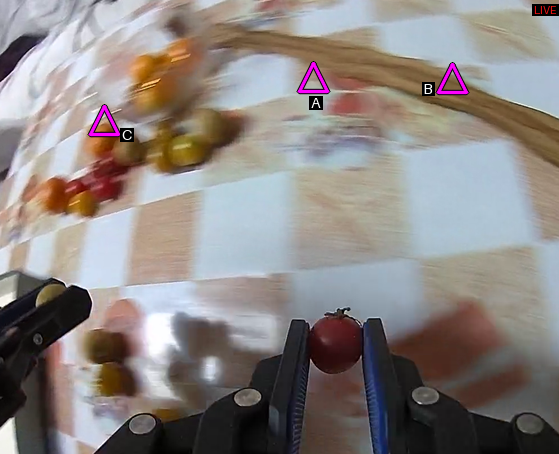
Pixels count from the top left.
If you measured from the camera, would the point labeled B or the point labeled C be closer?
The point labeled B.

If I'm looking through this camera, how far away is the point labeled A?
~0.234 m.

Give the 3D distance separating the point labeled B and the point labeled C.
~0.343 m.

